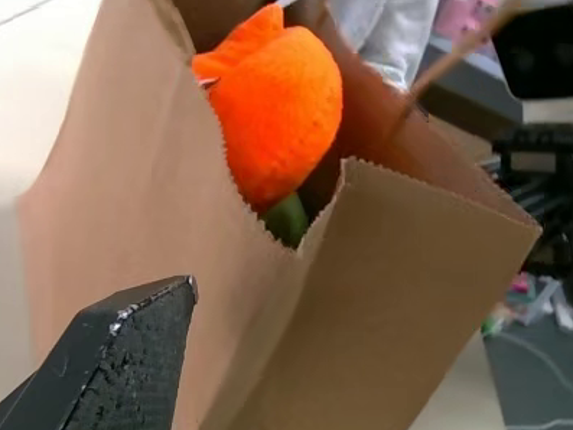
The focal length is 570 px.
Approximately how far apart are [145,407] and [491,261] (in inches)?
4.30

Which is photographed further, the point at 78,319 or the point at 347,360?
the point at 347,360

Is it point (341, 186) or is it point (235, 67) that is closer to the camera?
point (341, 186)

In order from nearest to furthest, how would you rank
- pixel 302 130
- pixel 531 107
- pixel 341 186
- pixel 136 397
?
pixel 136 397, pixel 341 186, pixel 302 130, pixel 531 107

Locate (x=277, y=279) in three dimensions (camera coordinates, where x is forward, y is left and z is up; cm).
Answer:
(11.8, 0.2, -1.3)

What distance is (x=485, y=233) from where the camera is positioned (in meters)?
0.145

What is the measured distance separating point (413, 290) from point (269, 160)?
0.055 meters

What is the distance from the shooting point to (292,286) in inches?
4.70

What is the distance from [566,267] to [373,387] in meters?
0.105

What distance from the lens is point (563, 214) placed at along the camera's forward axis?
223 millimetres

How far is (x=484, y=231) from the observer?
14.5cm

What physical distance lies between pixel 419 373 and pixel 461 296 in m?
0.034

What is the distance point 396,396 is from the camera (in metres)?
0.182

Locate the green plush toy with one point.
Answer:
(287,215)

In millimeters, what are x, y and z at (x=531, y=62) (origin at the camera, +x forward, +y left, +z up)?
(232, -101, 63)

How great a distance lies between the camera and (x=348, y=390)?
16.9 cm

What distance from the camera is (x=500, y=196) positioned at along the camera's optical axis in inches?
6.43

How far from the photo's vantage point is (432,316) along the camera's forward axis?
0.161 metres
